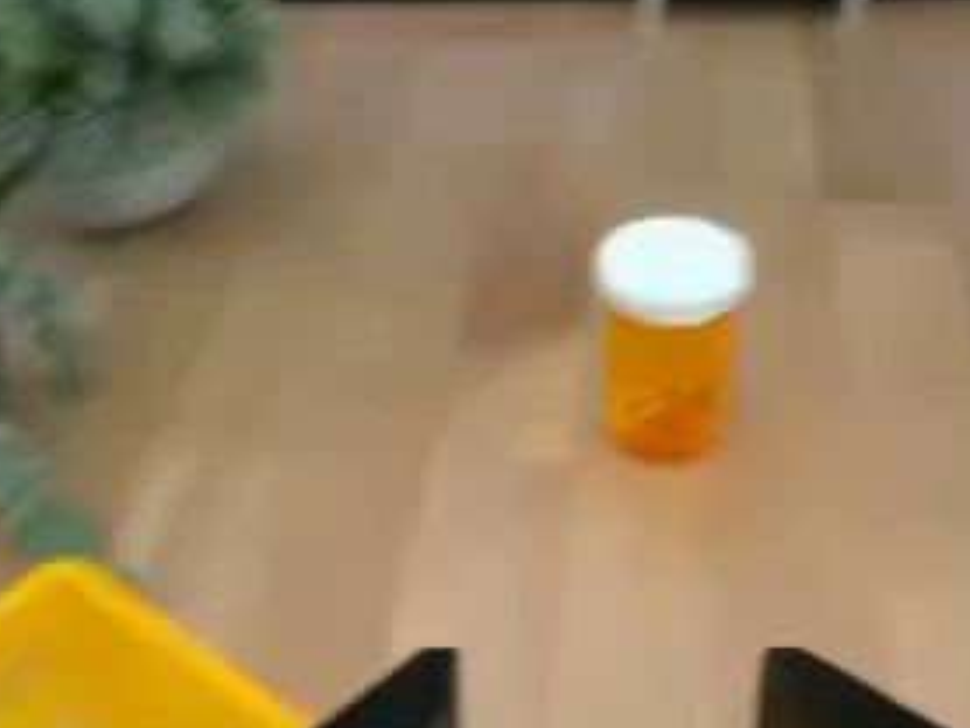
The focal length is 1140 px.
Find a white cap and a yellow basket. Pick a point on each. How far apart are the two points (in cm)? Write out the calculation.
White cap: at (670, 260), depth: about 33.0 cm
Yellow basket: at (64, 726), depth: about 28.3 cm
Gap in the image plane: about 20.2 cm
Depth gap = 33.0 - 28.3 = 4.7 cm
Distance = sqrt(gap in the image plane^2 + depth gap^2) = sqrt(20.2^2 + 4.7^2) = 20.7 cm
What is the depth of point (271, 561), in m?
0.345
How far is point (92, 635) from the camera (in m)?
0.276
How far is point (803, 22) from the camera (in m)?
0.588
